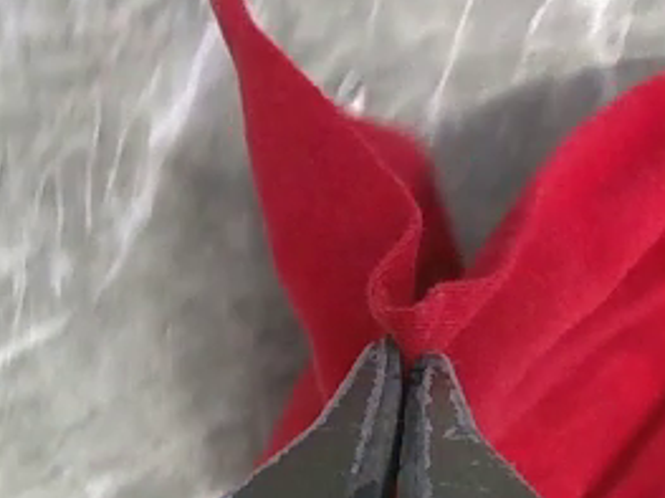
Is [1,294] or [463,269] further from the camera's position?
[463,269]

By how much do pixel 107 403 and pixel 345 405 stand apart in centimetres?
15.4

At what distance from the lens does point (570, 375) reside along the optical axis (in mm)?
307

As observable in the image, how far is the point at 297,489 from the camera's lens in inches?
3.59

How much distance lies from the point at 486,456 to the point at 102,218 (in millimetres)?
168

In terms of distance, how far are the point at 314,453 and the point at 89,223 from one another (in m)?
0.159

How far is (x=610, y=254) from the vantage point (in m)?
0.284

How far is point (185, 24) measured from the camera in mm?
249

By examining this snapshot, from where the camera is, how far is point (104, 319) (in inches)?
10.00

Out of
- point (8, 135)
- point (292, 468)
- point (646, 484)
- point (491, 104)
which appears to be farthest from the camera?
point (646, 484)

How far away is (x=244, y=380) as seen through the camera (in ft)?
0.901

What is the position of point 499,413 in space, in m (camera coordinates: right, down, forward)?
(0.049, 0.048, 0.288)

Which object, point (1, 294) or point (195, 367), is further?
point (195, 367)

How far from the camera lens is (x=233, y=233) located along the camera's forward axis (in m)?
0.265

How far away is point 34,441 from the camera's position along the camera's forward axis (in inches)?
9.94

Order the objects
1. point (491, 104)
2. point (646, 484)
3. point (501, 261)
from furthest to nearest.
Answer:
point (646, 484), point (491, 104), point (501, 261)

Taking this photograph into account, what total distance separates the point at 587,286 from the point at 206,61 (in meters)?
0.123

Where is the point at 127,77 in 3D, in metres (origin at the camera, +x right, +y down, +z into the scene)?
(-0.048, -0.041, 0.245)

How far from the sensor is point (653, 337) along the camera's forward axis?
12.79 inches

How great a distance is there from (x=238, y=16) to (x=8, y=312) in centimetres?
8.9

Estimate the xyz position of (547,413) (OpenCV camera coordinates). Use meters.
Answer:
(0.068, 0.052, 0.305)

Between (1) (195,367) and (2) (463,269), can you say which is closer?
(1) (195,367)
